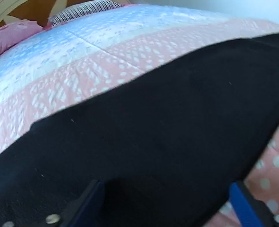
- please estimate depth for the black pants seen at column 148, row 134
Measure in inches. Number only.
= 5.7
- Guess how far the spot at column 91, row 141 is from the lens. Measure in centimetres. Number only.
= 14.5
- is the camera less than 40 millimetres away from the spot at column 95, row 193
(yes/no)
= No
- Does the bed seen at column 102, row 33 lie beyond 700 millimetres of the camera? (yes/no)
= No
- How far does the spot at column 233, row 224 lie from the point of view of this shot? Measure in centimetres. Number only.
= 8.6
